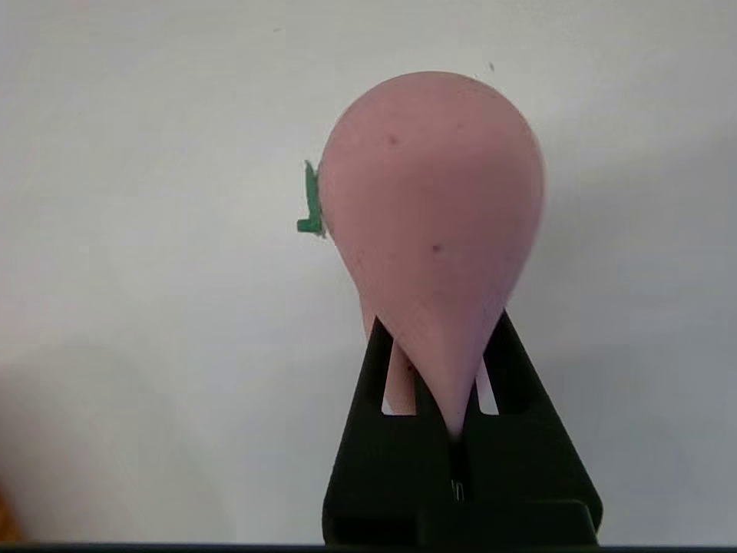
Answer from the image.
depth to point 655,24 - 19 centimetres
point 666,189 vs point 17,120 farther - Point 17,120
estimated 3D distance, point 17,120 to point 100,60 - 5 centimetres
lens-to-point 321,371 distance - 23 centimetres
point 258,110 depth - 22 centimetres
